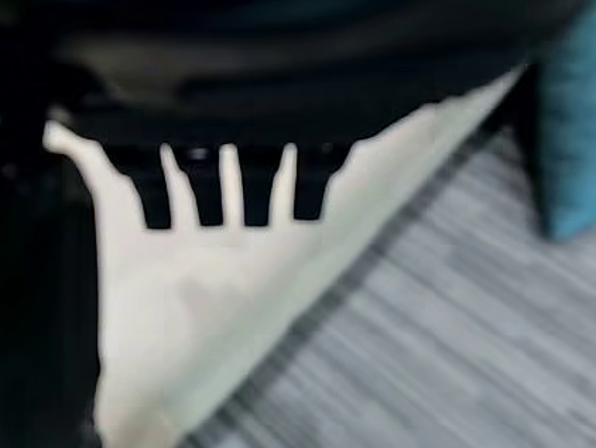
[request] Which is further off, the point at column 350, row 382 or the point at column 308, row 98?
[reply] point at column 350, row 382
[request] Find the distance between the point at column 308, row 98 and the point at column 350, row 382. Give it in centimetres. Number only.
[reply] 59.9
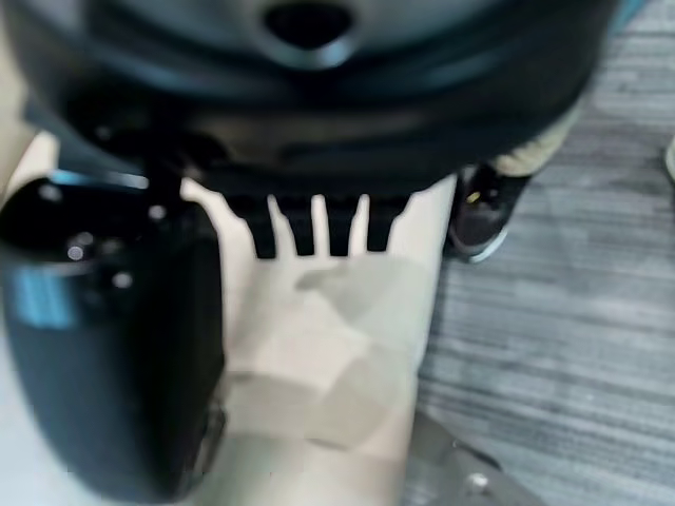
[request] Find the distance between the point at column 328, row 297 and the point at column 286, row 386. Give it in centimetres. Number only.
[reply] 6.9
